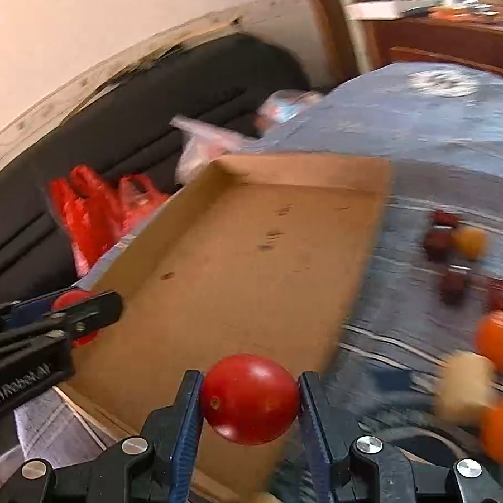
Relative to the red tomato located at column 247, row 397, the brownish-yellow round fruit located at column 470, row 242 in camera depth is farther.
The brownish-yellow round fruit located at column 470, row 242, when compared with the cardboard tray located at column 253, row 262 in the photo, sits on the right.
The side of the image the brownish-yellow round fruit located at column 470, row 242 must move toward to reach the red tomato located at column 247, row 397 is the left.
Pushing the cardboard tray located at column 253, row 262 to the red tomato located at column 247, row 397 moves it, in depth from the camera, closer
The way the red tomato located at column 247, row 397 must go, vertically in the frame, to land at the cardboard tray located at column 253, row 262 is up.
